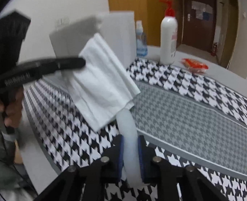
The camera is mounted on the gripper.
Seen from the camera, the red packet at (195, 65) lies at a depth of 9.8 inches.
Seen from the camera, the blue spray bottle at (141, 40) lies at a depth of 13.0 inches.
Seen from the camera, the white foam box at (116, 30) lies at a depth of 7.6 inches.
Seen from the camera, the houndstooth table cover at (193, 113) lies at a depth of 6.5 inches.
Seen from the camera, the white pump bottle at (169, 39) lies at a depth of 9.5 inches.
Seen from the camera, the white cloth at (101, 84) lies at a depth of 6.0 inches.
